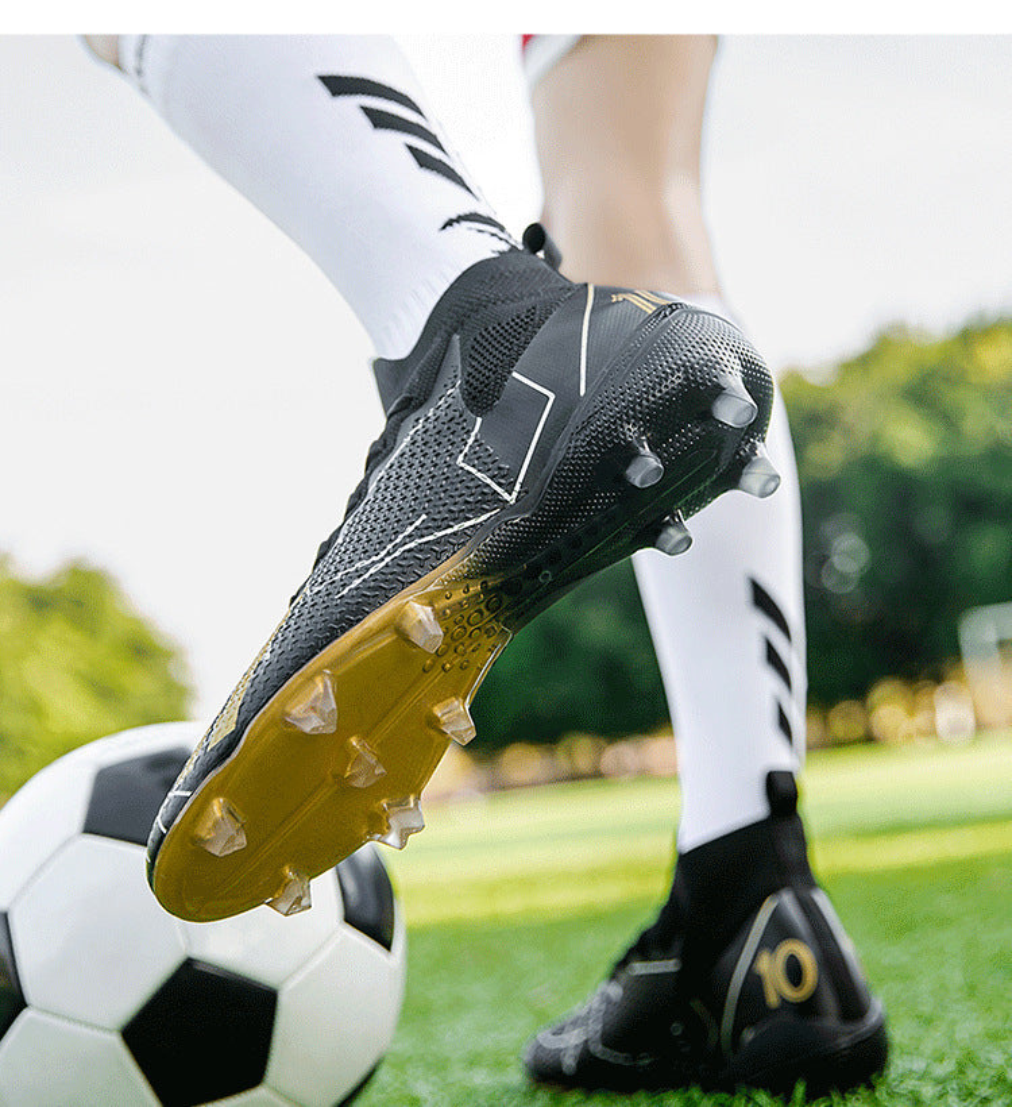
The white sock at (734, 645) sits 29.3 inches from the camera.
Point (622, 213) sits 29.9 inches from the camera.
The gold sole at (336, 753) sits 22.6 inches from the camera.
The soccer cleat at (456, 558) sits 22.6 inches from the camera.
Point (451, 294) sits 24.0 inches from the camera.
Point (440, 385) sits 23.9 inches from the camera.
